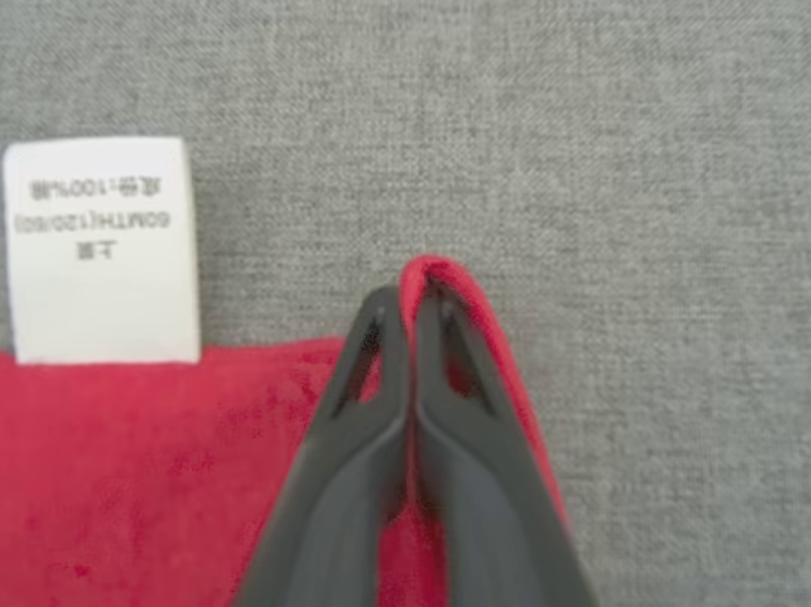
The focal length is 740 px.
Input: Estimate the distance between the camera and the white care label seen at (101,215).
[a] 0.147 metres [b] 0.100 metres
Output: b
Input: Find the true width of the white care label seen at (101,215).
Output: 0.026 metres
